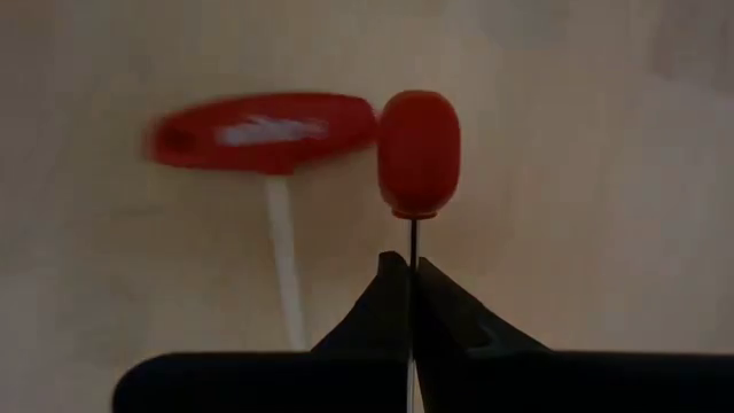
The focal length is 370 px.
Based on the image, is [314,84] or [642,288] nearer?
[314,84]

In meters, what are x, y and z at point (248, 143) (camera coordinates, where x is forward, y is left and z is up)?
(0.130, 0.042, 0.023)

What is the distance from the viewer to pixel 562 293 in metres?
0.16

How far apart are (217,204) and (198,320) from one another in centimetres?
4.7

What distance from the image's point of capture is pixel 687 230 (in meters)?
0.17

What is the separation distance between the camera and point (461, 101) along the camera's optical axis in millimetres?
148

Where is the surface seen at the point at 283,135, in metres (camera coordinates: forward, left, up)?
(0.130, 0.030, 0.026)

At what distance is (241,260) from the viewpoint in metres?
0.14

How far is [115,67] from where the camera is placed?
0.434ft

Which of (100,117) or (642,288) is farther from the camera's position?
(642,288)

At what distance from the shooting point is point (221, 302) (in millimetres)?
146

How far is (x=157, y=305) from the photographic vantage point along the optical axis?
143 millimetres

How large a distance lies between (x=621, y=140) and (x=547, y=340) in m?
0.09

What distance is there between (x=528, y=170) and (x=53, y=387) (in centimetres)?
20.7

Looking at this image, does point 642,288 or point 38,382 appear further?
point 642,288

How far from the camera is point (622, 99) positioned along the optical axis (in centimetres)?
15.5

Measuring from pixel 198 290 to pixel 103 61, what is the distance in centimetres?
9.1

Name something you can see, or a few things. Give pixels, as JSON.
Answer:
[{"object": "red handle", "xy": [419, 155]}]
